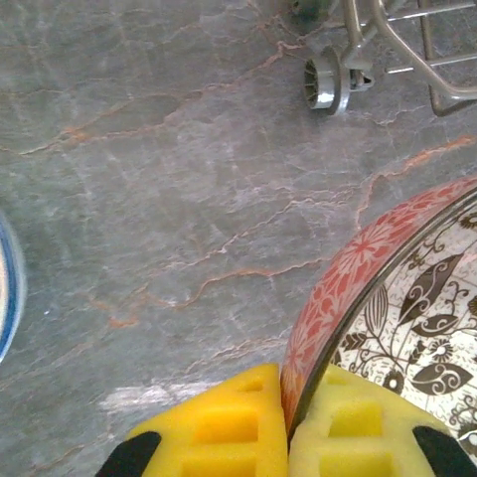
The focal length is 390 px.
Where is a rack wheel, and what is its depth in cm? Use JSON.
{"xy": [328, 79], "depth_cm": 20.5}
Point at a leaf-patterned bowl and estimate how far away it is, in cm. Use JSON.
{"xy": [471, 302], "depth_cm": 13.2}
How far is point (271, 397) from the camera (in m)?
0.074
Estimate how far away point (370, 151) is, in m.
0.239
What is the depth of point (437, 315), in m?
0.133
